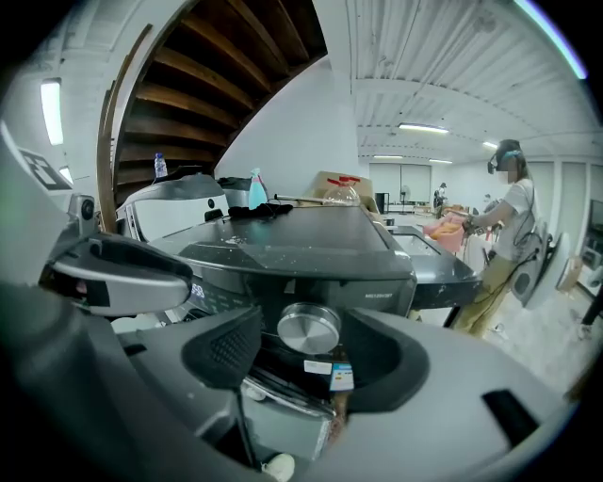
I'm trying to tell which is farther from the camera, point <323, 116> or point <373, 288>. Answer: point <323, 116>
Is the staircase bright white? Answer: No, the staircase is dark brown.
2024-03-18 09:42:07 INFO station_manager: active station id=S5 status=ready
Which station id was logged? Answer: The logged station id is S5.
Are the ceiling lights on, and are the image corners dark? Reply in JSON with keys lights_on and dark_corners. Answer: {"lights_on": true, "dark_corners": true}
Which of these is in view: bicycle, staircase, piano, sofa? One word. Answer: Staircase
